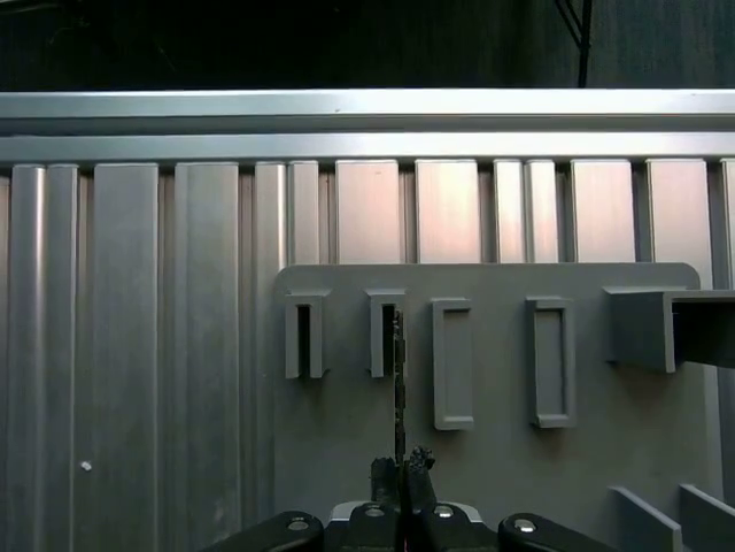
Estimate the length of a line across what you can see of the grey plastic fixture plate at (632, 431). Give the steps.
Physical size ≈ 20.9 cm
Opposite edges: (272, 403), (704, 403)
Size in pixels = 704 - 272 = 432 px
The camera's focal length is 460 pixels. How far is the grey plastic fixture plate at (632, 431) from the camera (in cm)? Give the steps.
Distance = focal length × physical size / size in pixels = 460 × 20.9 / 432 = 22.3 cm
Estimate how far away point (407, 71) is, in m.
1.08
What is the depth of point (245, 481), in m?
0.22
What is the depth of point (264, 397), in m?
0.22
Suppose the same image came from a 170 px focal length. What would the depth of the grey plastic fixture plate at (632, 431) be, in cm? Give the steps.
Distance = focal length × physical size / size in pixels = 170 × 20.9 / 432 = 8.2 cm
